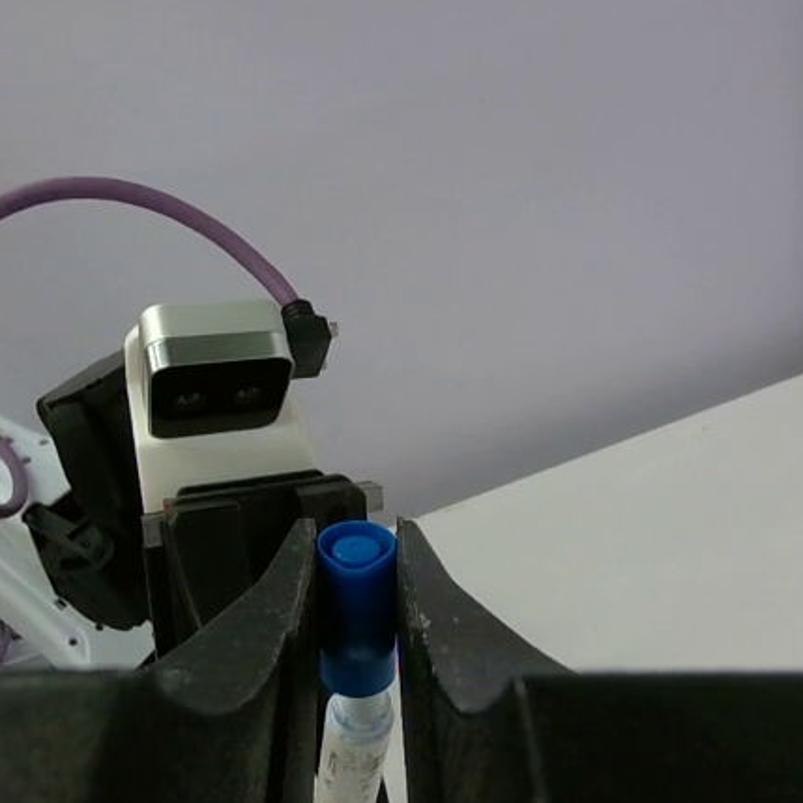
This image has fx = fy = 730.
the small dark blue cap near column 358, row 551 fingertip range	0.022 m
